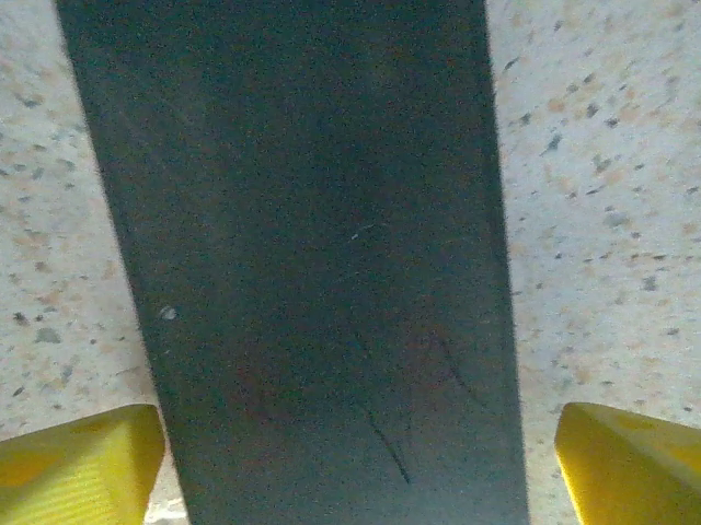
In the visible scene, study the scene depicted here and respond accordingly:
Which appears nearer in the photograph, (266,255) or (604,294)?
(266,255)

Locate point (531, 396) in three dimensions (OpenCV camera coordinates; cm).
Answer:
(4.7, 3.4, 11.1)

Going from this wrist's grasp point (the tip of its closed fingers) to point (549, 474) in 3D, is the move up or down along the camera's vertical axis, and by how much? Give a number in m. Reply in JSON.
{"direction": "down", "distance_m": 0.022}

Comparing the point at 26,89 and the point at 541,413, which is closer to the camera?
the point at 26,89

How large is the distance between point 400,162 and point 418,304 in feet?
0.098

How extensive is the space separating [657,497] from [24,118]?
0.137 metres

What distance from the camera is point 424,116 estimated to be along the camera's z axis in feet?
0.281

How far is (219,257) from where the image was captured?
0.280 feet

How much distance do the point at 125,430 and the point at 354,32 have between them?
8.8 cm

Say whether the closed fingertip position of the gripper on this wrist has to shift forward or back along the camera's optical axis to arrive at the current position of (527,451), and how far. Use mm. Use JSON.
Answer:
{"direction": "forward", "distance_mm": 21}

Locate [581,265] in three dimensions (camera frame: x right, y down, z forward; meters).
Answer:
(0.056, 0.000, 0.105)

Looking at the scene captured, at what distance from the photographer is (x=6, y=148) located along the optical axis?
0.302 ft

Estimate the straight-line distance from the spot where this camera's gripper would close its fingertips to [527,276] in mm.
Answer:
54

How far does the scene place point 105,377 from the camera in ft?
0.337

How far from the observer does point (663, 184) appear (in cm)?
10.2

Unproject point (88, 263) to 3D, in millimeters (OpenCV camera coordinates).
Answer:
(-60, -1, 97)

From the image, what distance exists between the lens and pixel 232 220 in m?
0.085

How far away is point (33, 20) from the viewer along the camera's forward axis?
8.8 centimetres

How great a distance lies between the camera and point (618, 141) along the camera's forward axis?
0.100m

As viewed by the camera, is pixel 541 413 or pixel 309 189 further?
pixel 541 413

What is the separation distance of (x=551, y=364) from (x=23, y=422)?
0.433ft

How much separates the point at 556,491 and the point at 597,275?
2.40 inches

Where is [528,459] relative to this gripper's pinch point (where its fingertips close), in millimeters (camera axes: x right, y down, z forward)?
(46, 17, 21)

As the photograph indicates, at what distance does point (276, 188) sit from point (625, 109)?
0.082 metres

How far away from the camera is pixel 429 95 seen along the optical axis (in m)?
0.085
